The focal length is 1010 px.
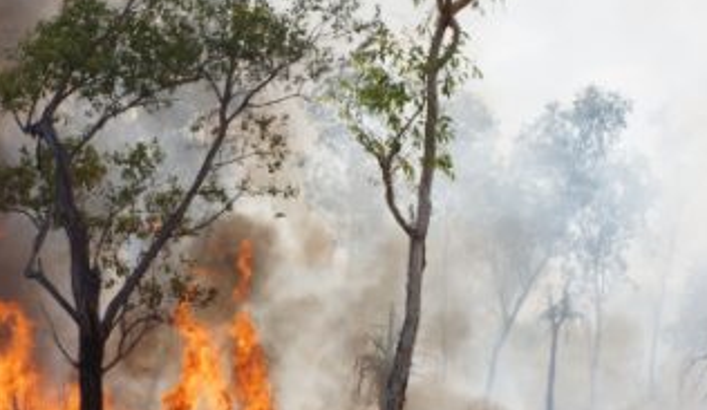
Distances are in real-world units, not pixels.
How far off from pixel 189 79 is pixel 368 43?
5.58 meters

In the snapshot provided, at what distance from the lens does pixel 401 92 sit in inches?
505

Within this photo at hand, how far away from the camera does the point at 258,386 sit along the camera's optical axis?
21154mm

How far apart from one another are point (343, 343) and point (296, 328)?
2527mm

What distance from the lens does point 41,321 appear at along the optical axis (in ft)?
125

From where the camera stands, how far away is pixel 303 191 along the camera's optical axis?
195 ft

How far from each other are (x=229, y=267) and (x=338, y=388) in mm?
11066

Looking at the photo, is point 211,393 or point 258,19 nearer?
point 258,19

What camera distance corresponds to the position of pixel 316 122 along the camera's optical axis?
55902 mm

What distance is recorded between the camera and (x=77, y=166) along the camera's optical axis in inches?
686

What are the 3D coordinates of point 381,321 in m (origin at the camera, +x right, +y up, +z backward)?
(1.46, -6.15, -53.16)

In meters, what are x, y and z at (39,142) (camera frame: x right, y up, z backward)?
(-5.29, 1.05, -16.95)

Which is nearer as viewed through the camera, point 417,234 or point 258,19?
point 417,234

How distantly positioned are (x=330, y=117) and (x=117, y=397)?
52.2 feet

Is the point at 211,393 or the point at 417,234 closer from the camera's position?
the point at 417,234

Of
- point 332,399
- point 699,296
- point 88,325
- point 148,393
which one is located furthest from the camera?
point 699,296

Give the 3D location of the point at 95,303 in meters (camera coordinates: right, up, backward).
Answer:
(-4.30, -1.64, -16.63)

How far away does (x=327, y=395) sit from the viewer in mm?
48507

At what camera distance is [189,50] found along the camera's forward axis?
1737 centimetres

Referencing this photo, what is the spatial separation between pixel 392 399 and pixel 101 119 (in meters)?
7.22

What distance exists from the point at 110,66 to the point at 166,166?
32.5 m

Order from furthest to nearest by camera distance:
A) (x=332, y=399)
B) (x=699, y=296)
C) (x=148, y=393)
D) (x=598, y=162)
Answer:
1. (x=699, y=296)
2. (x=598, y=162)
3. (x=332, y=399)
4. (x=148, y=393)

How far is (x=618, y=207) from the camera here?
5986 cm
